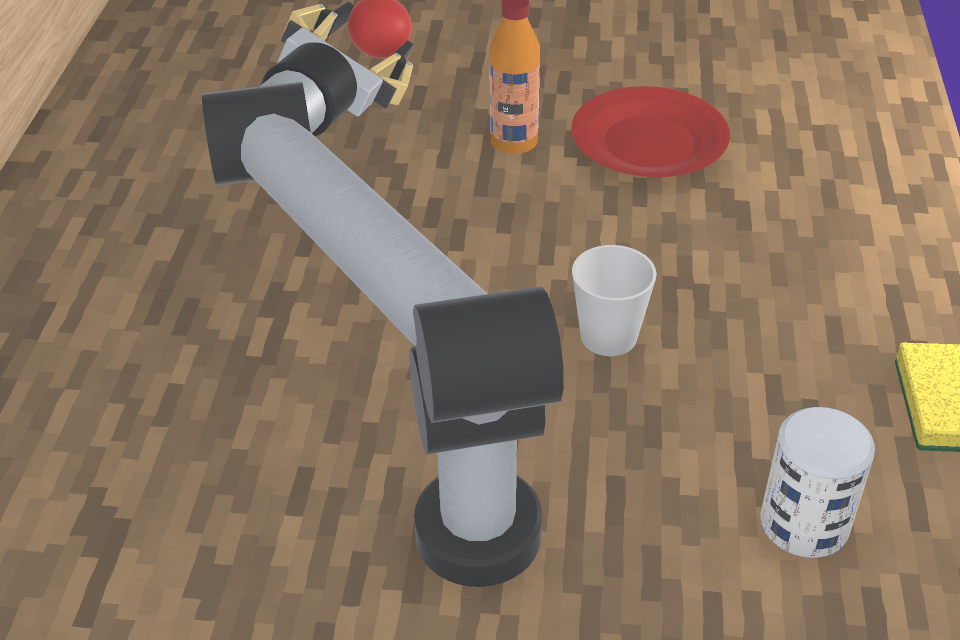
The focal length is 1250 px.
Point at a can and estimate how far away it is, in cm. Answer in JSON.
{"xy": [816, 481], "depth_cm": 96.5}
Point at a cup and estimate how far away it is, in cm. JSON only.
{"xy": [612, 279], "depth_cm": 121.7}
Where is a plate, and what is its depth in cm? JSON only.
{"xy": [650, 131], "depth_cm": 147.2}
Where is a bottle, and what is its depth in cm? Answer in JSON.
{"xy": [514, 81], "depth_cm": 138.2}
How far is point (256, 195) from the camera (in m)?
1.397
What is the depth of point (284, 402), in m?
1.168
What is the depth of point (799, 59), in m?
1.590
